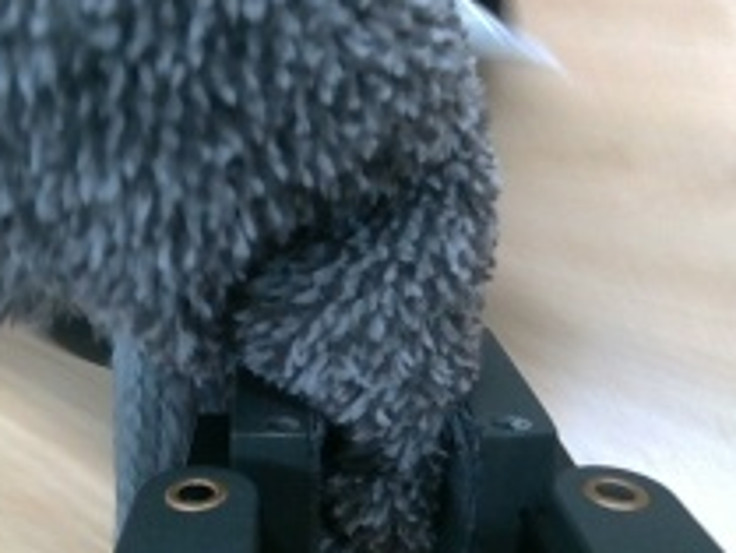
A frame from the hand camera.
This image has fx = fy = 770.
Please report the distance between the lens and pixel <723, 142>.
9.1 inches

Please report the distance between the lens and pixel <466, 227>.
3.2 inches

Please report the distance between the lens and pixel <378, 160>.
3.0 inches

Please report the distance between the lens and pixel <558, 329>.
8.4 inches

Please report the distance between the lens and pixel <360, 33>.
2.8 inches

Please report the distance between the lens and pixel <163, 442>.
3.6 inches

